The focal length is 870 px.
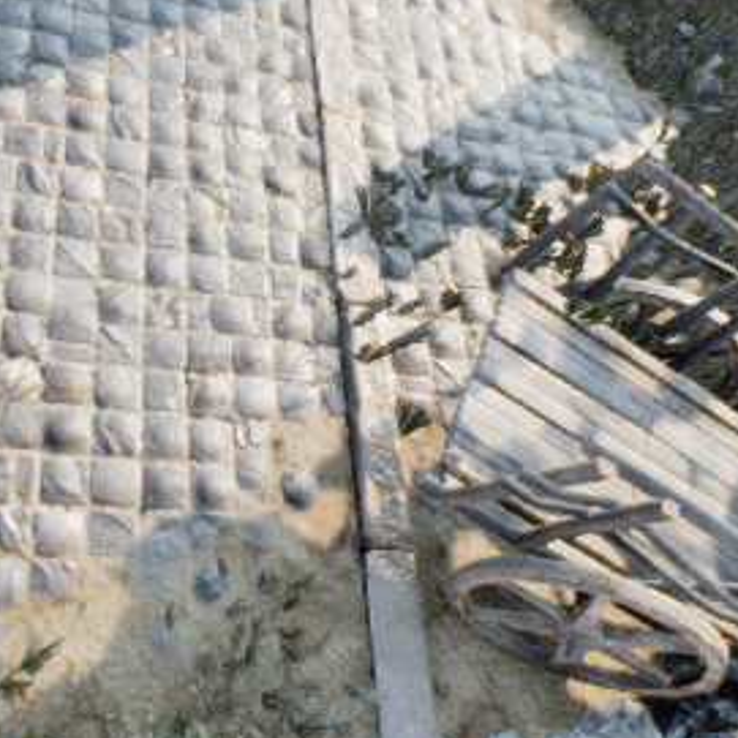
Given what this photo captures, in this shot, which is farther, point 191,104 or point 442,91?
point 442,91

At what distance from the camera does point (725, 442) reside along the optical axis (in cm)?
501

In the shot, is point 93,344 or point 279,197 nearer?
point 93,344

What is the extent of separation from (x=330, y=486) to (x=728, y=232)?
2.26 meters

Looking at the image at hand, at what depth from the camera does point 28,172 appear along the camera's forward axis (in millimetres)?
4677

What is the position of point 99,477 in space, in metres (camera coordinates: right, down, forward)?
(-1.35, 0.53, 4.20)

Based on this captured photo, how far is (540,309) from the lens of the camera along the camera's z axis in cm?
464

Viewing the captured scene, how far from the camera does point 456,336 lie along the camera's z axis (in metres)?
5.52

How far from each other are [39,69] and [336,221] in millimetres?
2063

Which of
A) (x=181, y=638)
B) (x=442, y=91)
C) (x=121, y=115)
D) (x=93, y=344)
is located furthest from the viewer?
(x=442, y=91)

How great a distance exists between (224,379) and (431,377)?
1294mm

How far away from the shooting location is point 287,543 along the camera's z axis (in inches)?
178

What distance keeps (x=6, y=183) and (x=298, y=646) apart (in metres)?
2.91

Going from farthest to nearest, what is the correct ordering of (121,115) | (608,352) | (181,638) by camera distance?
1. (121,115)
2. (608,352)
3. (181,638)

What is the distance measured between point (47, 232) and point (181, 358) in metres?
1.03

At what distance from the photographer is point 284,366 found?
4.91m

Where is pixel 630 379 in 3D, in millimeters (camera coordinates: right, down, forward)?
(1310, 30, 4796)

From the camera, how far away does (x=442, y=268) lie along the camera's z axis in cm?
570

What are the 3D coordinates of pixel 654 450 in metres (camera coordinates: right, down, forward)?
(1.39, 0.38, 4.70)

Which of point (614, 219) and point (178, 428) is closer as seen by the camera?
point (178, 428)

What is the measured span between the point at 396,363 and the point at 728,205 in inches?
125

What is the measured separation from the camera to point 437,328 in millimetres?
5483

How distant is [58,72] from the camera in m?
5.04
